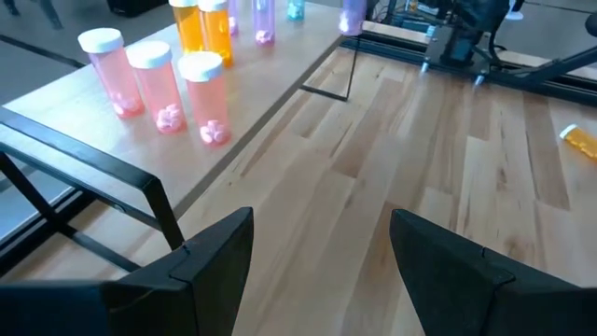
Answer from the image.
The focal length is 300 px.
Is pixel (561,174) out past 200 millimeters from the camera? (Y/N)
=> Y
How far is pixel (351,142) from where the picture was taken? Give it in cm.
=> It's 45.5 centimeters away.
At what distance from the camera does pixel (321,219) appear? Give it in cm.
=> Somewhere near 35.7 centimeters.
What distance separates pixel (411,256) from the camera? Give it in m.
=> Around 0.091 meters.
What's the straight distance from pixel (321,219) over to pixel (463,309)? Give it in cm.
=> Just about 28.9 centimeters.
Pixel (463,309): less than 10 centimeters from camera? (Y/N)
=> Y
